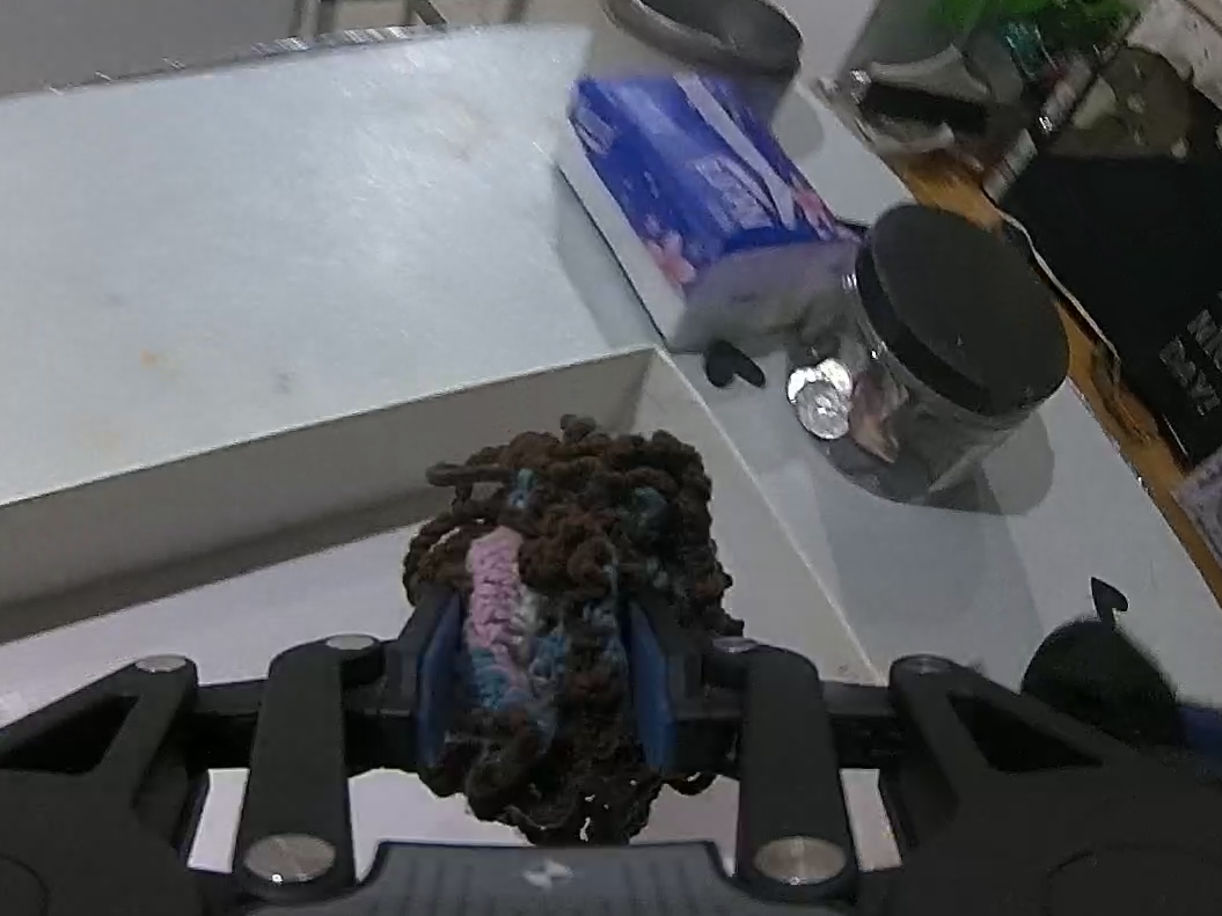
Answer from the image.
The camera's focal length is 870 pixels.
> The white box at (228,556) is fixed in place; which horizontal direction should the round container at (955,347) be shifted to reach it?
(a) right
(b) left
b
> Toward the white box at (228,556) in the image: is the blue tissue pack at (723,237) moved up or down?
(a) down
(b) up
a
> In the picture, would the blue tissue pack at (723,237) be moved right or left to get to the round container at (955,347)?
(a) right
(b) left
a
> Considering only the image's vertical axis, to reach the round container at (955,347), which way does the white box at (228,556) need to move?
(a) up
(b) down
a
